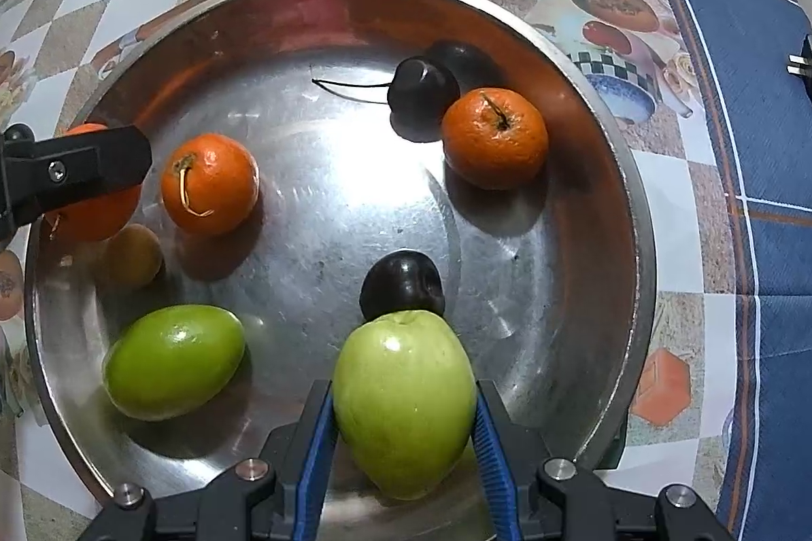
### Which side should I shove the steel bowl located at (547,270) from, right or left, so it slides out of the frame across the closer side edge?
left

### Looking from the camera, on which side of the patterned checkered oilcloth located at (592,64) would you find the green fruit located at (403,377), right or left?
left

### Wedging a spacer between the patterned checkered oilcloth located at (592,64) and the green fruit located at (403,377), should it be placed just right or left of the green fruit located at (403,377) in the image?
right

